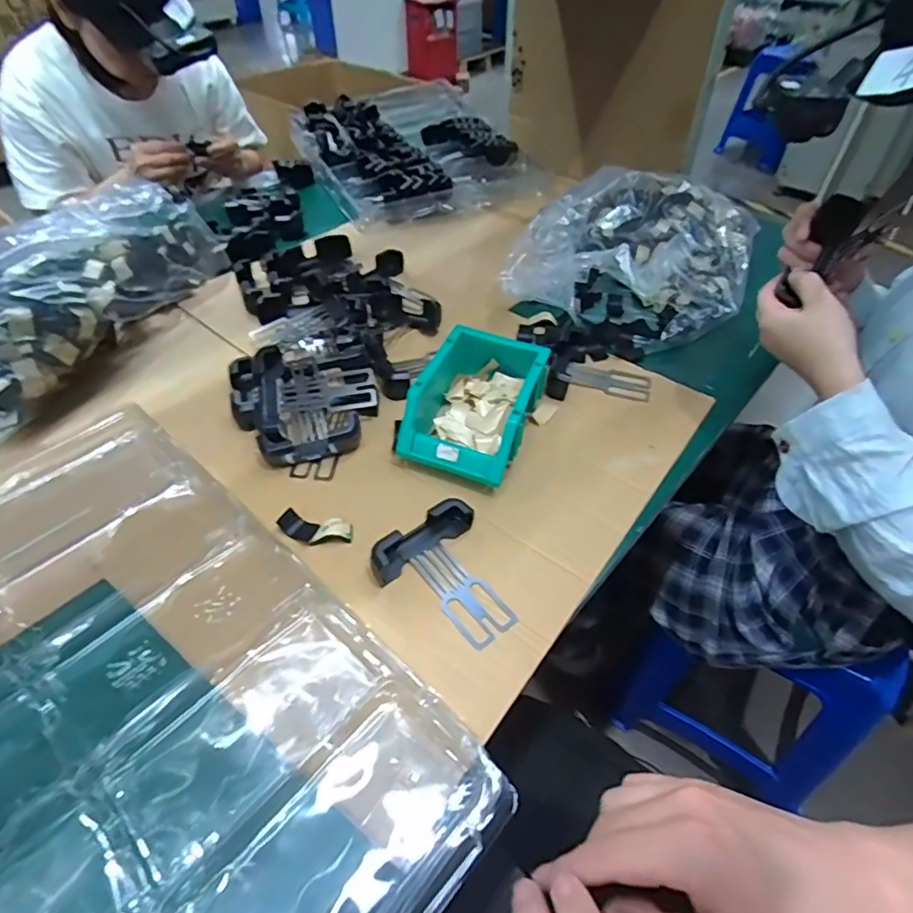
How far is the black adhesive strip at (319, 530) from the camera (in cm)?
50.5
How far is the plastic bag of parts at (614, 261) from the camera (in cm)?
78.6
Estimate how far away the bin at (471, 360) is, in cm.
57.4
